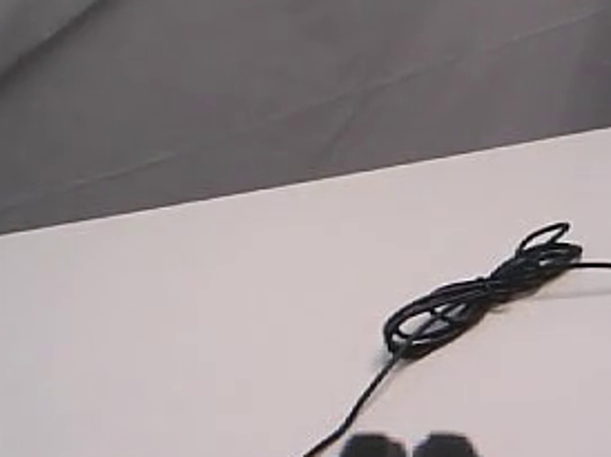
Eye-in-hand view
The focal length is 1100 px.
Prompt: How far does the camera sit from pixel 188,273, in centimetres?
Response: 64.0 cm

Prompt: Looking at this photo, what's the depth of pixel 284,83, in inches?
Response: 45.2 in

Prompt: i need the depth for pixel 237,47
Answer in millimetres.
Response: 1135 mm

